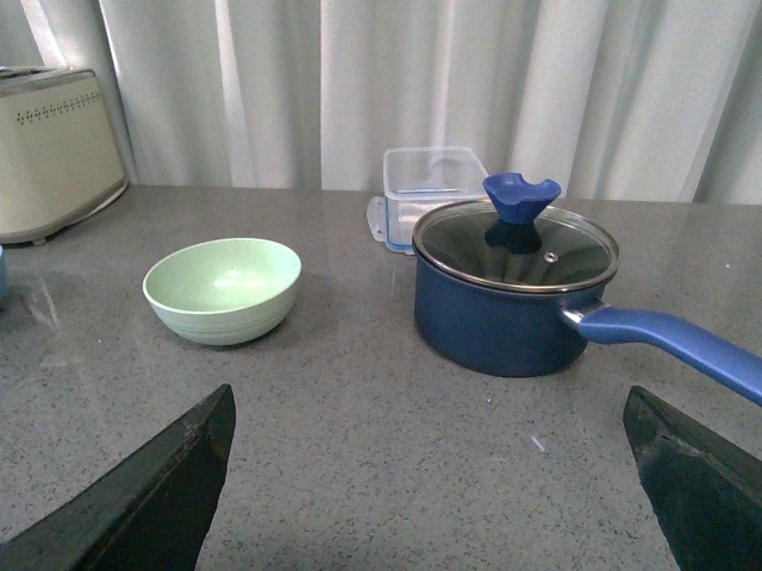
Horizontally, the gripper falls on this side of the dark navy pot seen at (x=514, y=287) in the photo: left
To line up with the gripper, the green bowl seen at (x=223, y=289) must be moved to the right in this image.
